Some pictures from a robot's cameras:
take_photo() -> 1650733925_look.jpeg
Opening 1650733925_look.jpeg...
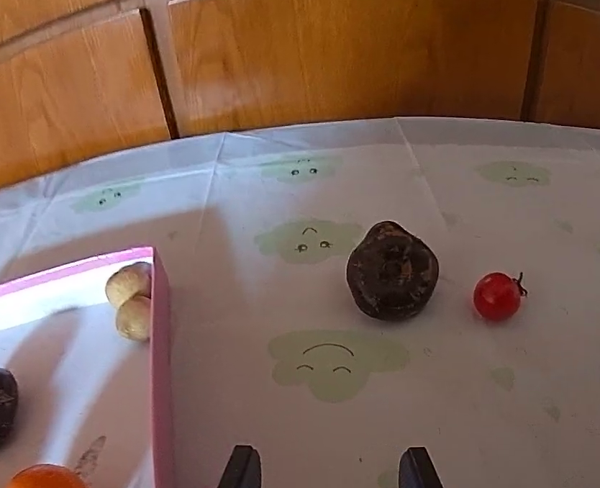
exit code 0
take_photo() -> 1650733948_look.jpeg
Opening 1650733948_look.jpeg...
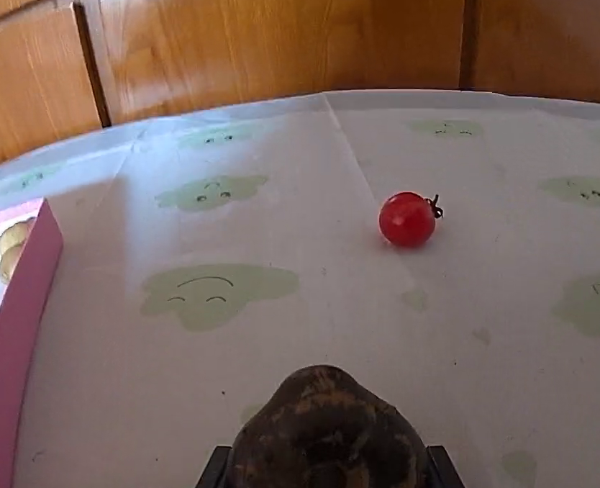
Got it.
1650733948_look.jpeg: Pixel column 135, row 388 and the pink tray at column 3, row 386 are 2 inches apart.
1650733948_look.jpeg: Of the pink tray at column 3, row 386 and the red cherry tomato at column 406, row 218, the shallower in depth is the pink tray.
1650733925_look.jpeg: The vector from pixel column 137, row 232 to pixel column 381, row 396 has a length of 8 inches.
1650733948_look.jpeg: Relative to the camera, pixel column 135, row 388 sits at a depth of 6 inches.
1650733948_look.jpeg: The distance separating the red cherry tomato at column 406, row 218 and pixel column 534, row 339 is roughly 3 inches.
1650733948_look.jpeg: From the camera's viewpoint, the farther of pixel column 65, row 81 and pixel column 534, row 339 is pixel column 65, row 81.
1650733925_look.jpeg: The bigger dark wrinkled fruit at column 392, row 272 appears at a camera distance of 9 inches.
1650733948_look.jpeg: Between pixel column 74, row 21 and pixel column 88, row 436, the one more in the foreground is pixel column 88, row 436.
